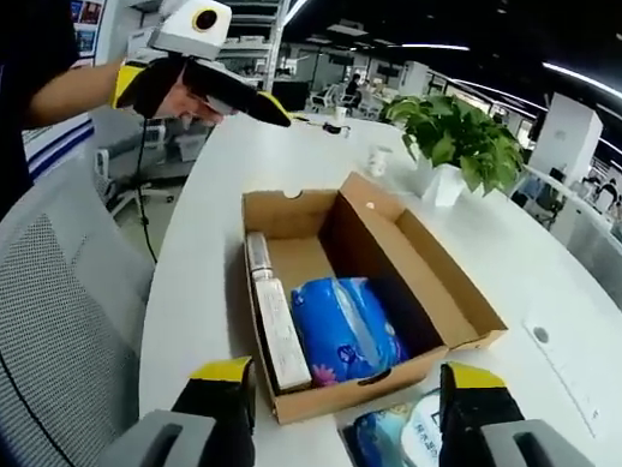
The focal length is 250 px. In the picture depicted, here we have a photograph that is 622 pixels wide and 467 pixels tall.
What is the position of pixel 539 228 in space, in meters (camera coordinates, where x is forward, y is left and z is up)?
(0.667, -0.853, 0.031)

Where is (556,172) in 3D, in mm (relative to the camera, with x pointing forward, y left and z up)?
(3008, -4580, 1286)

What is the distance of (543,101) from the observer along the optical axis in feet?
10.423

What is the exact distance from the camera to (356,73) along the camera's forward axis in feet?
17.998

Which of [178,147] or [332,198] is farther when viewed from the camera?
[178,147]

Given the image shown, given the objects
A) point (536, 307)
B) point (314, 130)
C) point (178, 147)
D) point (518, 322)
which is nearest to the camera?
point (518, 322)

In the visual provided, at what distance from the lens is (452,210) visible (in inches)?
24.50

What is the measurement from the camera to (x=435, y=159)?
473 mm

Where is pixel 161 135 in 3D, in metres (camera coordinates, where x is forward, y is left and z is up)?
(1.647, 1.207, 0.776)

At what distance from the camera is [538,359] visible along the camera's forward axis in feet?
0.790

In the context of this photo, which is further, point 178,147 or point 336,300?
point 178,147

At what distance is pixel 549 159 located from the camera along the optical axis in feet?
10.345

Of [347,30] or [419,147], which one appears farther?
[347,30]

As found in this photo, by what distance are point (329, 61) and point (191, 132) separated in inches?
186.24

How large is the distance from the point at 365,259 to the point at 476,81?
6.677 meters

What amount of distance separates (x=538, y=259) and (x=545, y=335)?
31.1 cm

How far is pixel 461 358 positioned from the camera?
26.0cm

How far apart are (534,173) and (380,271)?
3770mm

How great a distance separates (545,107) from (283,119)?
21.255 feet

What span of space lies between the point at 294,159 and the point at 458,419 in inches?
30.16

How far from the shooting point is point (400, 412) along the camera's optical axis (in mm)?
162

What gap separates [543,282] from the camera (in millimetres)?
404

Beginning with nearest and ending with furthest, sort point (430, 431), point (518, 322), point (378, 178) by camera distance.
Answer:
point (430, 431)
point (518, 322)
point (378, 178)
